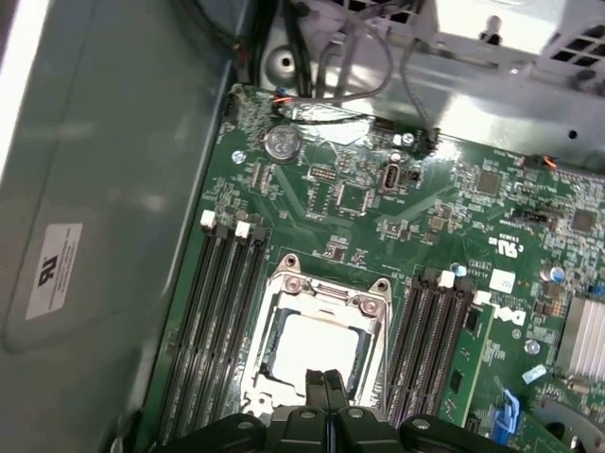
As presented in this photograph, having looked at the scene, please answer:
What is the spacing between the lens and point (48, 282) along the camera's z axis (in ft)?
0.381

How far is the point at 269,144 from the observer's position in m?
0.219

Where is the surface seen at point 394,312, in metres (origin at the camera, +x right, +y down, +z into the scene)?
(0.053, 0.048, 0.217)

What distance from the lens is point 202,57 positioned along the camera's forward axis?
183mm

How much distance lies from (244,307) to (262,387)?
0.047m

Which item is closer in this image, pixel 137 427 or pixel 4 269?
pixel 4 269

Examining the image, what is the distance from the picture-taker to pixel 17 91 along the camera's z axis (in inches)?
3.01

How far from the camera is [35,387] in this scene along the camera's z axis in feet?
0.410

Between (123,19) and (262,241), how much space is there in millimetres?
121

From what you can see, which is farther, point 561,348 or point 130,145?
point 561,348

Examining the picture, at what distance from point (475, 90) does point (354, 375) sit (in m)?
0.189

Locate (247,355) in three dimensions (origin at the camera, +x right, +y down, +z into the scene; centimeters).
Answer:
(-3.3, 7.4, 22.1)

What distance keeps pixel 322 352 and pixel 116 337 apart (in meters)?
0.107

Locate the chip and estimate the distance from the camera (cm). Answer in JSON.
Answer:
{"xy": [317, 344], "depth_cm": 21.1}

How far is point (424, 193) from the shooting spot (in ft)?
0.721

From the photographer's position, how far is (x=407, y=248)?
21.9cm

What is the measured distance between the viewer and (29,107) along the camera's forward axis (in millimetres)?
91

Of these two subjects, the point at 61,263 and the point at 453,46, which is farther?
the point at 453,46
